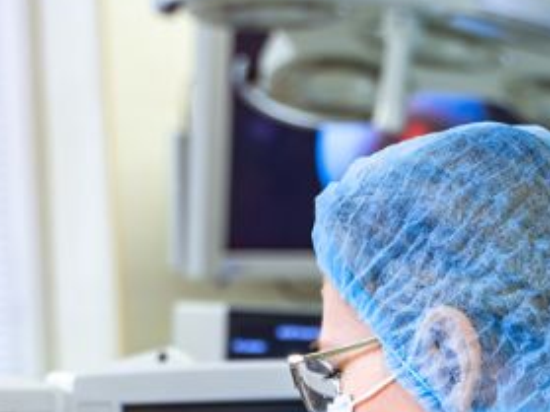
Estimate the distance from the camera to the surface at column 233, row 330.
2.73m
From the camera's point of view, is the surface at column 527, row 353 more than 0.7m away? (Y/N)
Y
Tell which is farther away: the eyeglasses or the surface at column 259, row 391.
the surface at column 259, row 391
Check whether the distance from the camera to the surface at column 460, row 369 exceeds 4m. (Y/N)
N
